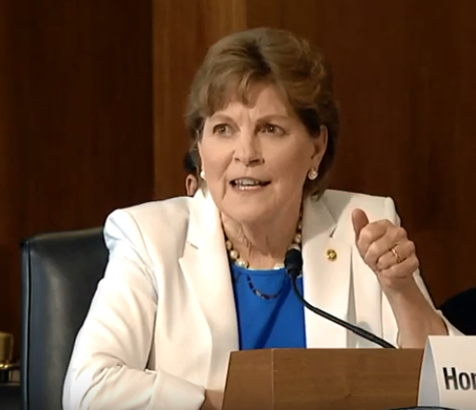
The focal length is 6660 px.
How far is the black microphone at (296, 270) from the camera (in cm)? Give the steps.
Edge pixels: (290, 247), (385, 348)
Physical size across the view ~ 16.4 cm
Size in pixels = sqrt((385 - 290)**2 + (348 - 247)**2) = 139 px
Distance from the camera = focal length * physical size / size in pixels = 6660 * 16.4 / 139 = 785.8 cm
